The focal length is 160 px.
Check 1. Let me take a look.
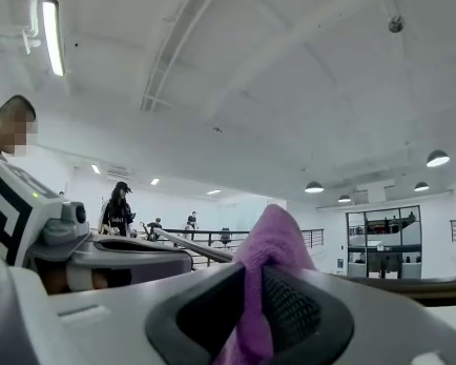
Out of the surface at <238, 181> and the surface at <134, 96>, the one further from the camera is the surface at <238, 181>.
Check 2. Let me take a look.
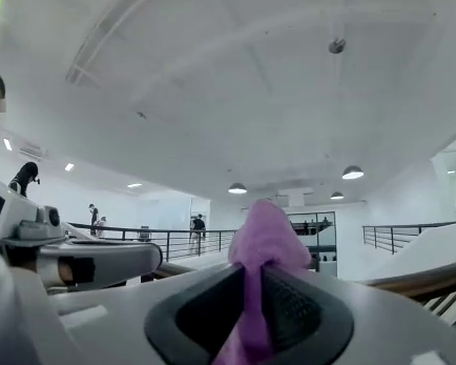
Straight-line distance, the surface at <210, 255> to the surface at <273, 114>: 15.9 feet.
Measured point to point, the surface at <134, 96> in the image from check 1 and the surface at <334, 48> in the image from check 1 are 11.6 feet apart.
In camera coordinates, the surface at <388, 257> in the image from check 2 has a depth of 9.7 feet.
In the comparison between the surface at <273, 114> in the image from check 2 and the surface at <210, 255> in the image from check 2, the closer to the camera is the surface at <273, 114> in the image from check 2.
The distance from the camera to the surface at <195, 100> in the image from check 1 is 9.9 feet.
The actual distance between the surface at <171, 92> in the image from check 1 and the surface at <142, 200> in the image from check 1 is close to 20.3 feet.
